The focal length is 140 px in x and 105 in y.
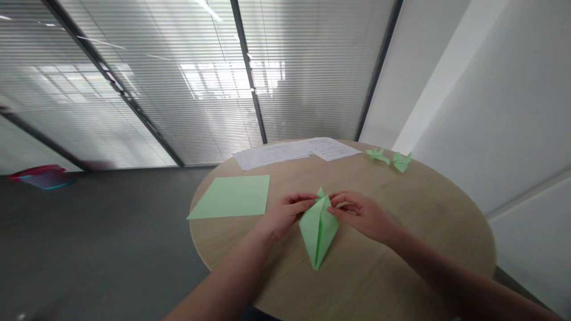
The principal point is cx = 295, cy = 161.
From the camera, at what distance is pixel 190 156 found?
2020mm

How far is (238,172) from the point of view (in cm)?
55.2

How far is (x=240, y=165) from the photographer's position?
60.4 centimetres

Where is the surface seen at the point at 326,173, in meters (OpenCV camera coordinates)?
(0.115, 0.060, 0.525)

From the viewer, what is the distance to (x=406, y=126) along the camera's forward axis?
104.9 centimetres

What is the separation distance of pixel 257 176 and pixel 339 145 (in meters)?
0.496

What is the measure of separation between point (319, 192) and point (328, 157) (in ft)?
1.176

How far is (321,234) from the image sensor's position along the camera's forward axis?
0.271 metres

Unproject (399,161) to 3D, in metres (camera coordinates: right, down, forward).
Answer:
(0.412, 0.000, 0.565)

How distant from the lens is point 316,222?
271 mm

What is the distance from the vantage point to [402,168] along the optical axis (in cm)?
52.3

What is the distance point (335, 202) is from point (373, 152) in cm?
44.4

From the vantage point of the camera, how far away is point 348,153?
2.268 ft

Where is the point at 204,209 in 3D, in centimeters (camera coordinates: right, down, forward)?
(-24.9, 17.6, 38.6)

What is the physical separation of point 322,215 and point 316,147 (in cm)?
53.8

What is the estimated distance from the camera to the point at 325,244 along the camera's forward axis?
269mm
